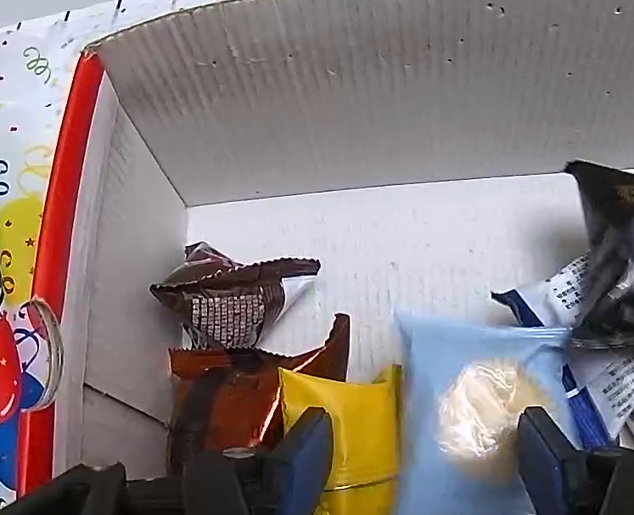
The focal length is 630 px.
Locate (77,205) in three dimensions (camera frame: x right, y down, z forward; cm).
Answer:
(-7.1, -1.5, 17.9)

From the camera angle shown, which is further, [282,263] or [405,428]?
[282,263]

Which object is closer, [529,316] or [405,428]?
[405,428]

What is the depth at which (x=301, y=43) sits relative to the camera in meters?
0.201

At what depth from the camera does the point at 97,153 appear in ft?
0.633

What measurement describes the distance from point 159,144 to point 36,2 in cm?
23.0

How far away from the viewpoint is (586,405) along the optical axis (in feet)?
0.625

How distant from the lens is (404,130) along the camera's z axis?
239 millimetres

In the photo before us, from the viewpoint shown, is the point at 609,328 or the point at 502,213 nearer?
the point at 609,328

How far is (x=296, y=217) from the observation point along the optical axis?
275 mm

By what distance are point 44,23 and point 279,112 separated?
235 millimetres

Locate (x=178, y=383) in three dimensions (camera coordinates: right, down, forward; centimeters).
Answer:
(-5.2, 4.5, 22.7)

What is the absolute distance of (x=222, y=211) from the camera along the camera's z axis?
28.2 centimetres

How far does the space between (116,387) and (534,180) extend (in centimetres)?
18.8

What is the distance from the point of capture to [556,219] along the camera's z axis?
255 mm

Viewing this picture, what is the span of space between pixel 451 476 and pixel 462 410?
0.064ft

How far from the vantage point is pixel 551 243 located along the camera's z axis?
25.1 cm
